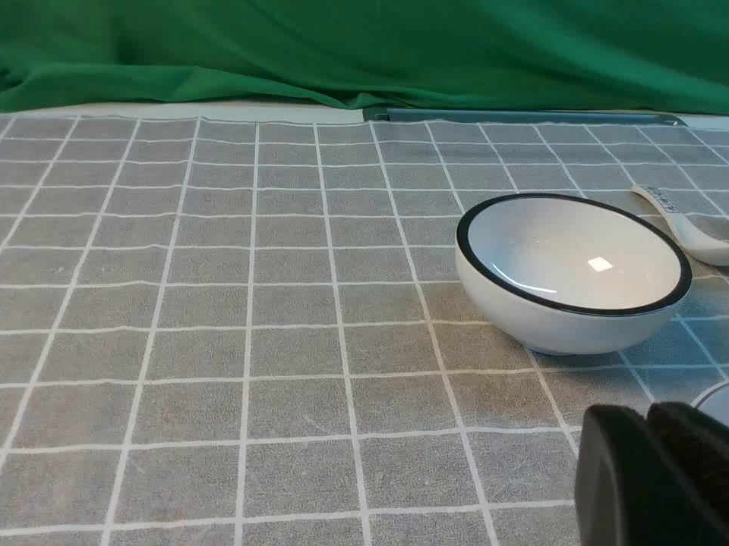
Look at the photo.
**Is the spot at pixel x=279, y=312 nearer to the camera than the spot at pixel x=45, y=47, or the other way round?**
The spot at pixel x=279, y=312.

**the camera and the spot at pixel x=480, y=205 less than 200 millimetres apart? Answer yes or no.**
No.

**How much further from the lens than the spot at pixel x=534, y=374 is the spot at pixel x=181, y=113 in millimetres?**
Approximately 231 millimetres.

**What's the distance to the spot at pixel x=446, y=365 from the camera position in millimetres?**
Approximately 337 millimetres.

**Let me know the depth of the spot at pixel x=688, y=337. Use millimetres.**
Approximately 368 millimetres.

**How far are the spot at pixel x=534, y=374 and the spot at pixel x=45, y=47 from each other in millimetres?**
Approximately 474 millimetres.

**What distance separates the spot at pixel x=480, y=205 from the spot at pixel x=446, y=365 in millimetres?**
Approximately 90 millimetres.

